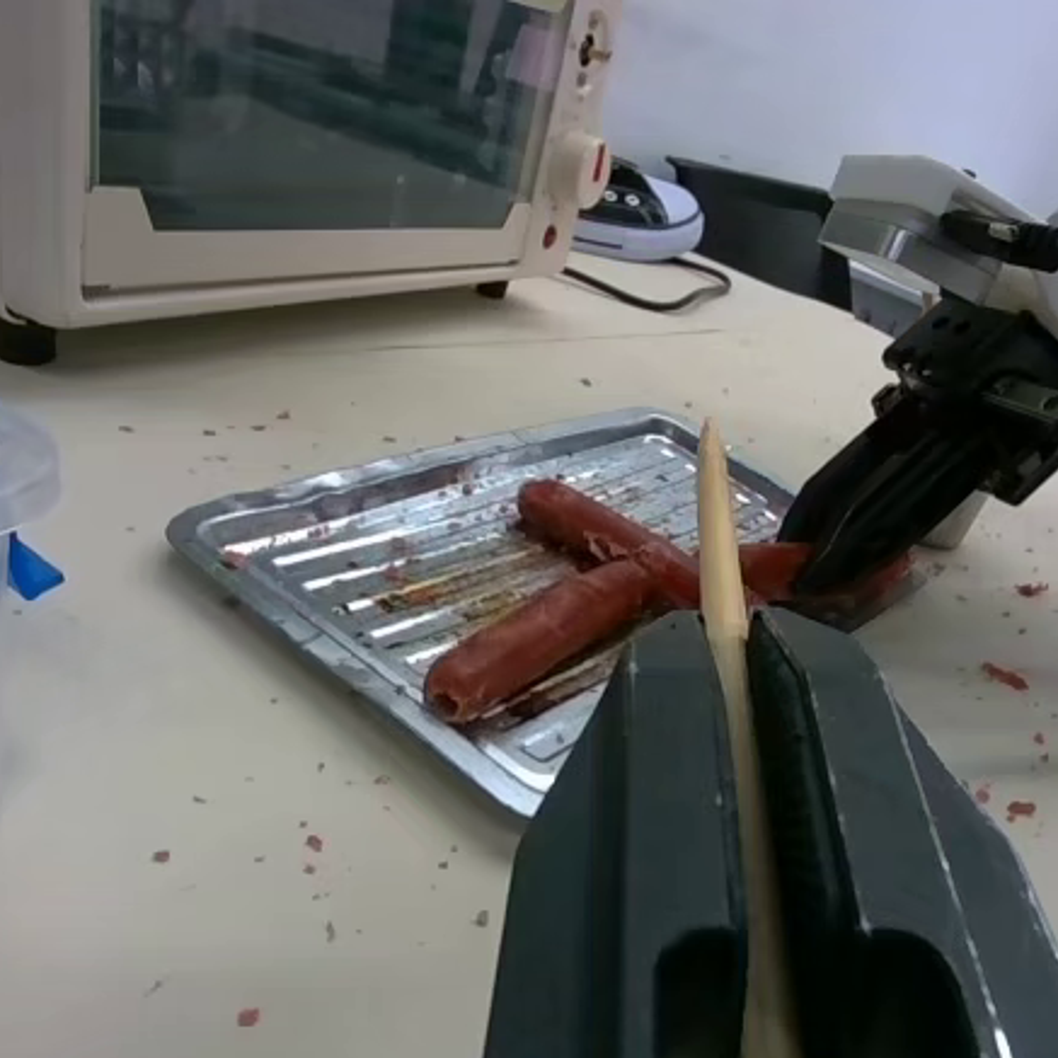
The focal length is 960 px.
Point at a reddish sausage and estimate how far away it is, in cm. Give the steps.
Pixel: (582, 606)
Opposite edges: (518, 608), (556, 668)
Size in pixels = √((556 − 518)² + (668 − 608)²) = 71 px
Physical size ≈ 1.8 cm
Depth = focal length × physical size ÷ size in pixels = 960 × 1.8 ÷ 71 = 24.3 cm
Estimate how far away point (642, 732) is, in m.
0.071
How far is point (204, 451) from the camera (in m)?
0.314
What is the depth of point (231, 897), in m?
0.175
